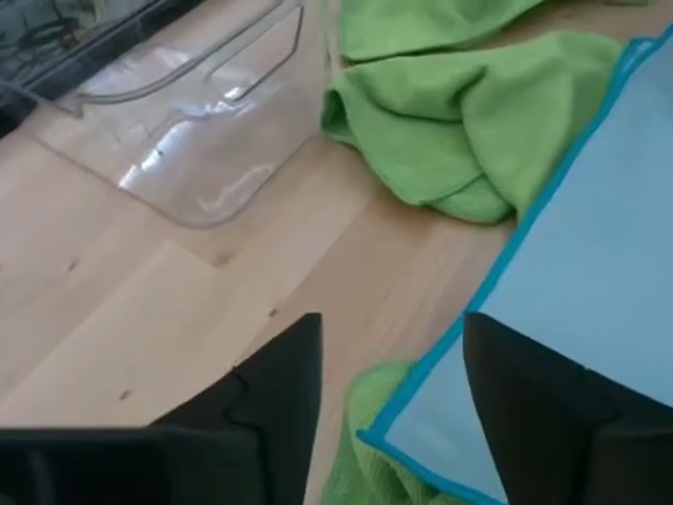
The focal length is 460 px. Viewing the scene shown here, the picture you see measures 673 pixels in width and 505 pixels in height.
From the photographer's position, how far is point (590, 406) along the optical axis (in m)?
0.061

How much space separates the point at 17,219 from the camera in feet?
1.056

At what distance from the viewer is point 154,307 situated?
264mm

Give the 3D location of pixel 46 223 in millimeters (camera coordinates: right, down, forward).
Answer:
(-198, -20, 316)

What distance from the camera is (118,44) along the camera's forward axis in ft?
1.395

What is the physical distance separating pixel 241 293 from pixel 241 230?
0.046 meters

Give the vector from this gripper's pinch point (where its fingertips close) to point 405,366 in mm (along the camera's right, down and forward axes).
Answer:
(15, 28, 81)

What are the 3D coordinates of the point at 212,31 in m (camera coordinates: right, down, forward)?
(-0.117, -0.209, 0.433)

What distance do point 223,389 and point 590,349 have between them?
19.3 centimetres

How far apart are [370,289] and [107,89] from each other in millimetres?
308

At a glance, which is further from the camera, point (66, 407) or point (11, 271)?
point (11, 271)

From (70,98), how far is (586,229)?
1.359 ft

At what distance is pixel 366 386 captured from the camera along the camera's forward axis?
182 millimetres

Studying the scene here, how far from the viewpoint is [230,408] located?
6.2 cm

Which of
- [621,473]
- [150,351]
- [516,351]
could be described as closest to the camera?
[621,473]

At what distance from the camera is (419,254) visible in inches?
10.19

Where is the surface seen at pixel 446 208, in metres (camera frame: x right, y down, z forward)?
(0.066, -0.026, 0.269)

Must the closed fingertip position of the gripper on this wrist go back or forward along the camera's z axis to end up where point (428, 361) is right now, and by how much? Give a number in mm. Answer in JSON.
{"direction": "forward", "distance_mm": 86}

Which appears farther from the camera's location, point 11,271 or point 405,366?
point 11,271

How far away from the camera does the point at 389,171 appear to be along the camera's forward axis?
0.905 ft

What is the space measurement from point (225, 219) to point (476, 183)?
0.523 ft

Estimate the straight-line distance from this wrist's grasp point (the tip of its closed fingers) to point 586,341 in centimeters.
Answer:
14.4

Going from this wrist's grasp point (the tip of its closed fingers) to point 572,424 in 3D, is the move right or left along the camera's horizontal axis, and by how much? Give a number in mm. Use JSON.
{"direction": "right", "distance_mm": 18}

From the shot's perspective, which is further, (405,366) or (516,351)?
(405,366)

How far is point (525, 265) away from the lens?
23.5 centimetres

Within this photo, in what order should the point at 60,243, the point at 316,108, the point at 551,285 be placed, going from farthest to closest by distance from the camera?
the point at 316,108 → the point at 60,243 → the point at 551,285

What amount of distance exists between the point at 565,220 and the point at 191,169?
246mm
